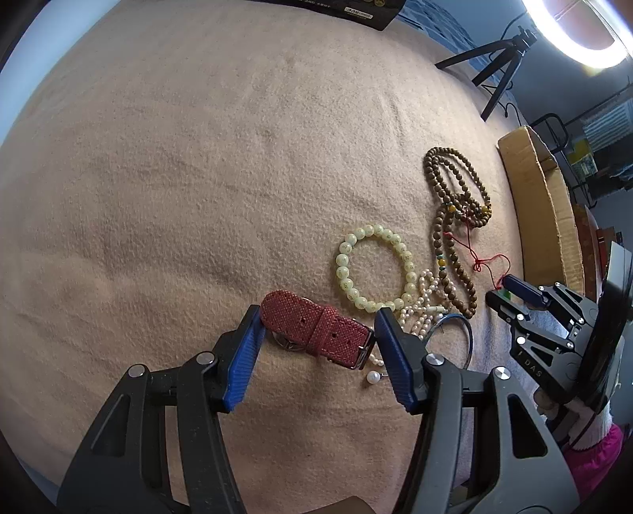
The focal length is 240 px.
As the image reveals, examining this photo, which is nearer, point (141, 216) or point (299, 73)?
point (141, 216)

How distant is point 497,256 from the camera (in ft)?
0.69

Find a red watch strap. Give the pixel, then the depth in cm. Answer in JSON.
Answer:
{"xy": [316, 330], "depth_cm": 9.6}

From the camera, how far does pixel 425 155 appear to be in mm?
202

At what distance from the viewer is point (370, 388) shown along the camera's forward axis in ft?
0.46

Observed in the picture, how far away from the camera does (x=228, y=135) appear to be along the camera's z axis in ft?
0.48

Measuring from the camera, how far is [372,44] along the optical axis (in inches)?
9.34

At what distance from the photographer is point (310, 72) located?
184 mm

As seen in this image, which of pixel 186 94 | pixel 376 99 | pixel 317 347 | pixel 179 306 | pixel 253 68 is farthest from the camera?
pixel 376 99

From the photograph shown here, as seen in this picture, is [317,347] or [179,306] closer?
[317,347]

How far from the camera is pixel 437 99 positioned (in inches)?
9.63

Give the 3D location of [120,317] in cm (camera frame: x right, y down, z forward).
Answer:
(-11.6, 4.0, 10.4)

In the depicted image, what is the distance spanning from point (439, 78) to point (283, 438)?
1.511ft

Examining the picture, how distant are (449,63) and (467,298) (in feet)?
1.26

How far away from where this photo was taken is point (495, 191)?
23.7 cm

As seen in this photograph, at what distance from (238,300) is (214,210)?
0.06 meters

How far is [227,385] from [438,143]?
0.876 feet

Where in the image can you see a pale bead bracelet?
(372,272)

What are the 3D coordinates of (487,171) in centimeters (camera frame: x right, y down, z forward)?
(21.4, -9.9, 24.1)
